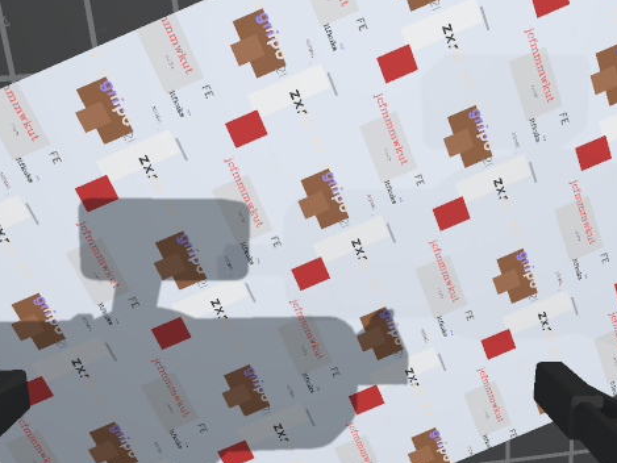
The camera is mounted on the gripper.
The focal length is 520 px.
how far is it pixel (57, 299) to pixel (224, 115)
Give it in cm. Just the number. Answer: 9.5
how far is it pixel (415, 11) to pixel (599, 141)
Give it in cm. Just the number. Answer: 8.7
how far is it pixel (98, 154) to pixel (593, 109)
Give it in cm. Just the number. Answer: 18.7
From this vantage point, how far off is pixel (98, 154) (cm)? Just the number. Answer: 19.4
